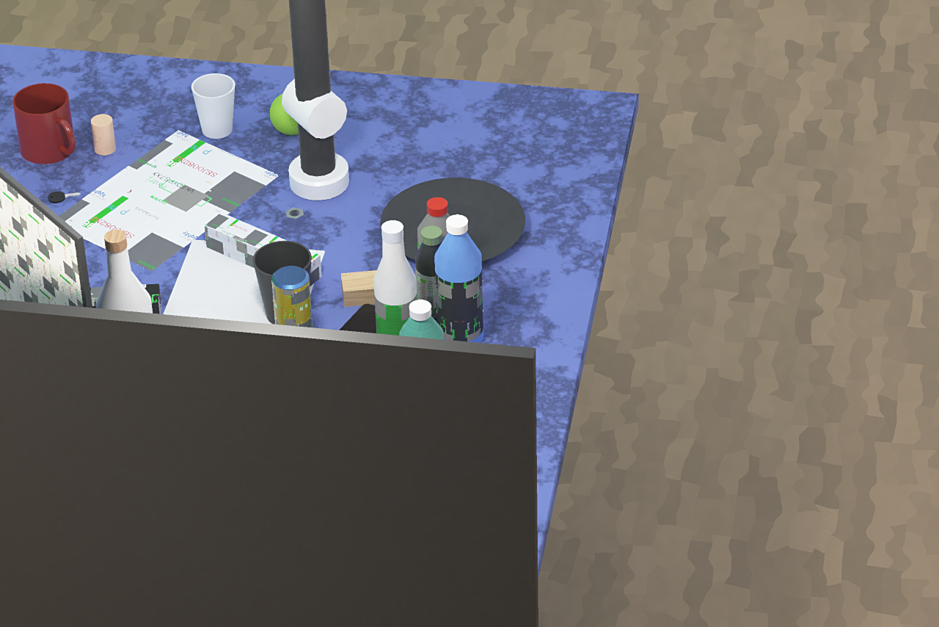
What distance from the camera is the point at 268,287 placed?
13.614 feet

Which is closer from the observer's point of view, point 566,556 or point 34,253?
point 34,253

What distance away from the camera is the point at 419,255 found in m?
4.136

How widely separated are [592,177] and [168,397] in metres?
1.080

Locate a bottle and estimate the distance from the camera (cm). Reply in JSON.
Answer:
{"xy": [393, 282], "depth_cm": 403.3}

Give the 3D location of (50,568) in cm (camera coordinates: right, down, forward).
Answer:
(-56.0, 34.0, 384.1)

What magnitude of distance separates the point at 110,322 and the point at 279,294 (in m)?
0.554

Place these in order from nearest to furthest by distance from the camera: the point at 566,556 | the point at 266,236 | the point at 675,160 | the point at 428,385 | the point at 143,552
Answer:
the point at 428,385, the point at 143,552, the point at 266,236, the point at 566,556, the point at 675,160

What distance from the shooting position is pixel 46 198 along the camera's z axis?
446.0 cm

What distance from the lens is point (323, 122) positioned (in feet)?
14.287

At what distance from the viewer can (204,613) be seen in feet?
12.618

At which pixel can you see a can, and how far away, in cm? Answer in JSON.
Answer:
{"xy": [292, 296], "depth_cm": 407.0}

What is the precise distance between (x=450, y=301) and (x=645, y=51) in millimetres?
2021

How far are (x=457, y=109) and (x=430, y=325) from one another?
0.723 metres

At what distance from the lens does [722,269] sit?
5.435 meters

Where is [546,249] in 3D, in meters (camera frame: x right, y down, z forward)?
(0.115, -0.097, 4.333)

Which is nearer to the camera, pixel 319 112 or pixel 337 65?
pixel 319 112

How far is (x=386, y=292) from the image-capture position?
4.040m

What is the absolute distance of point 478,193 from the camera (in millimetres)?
4424
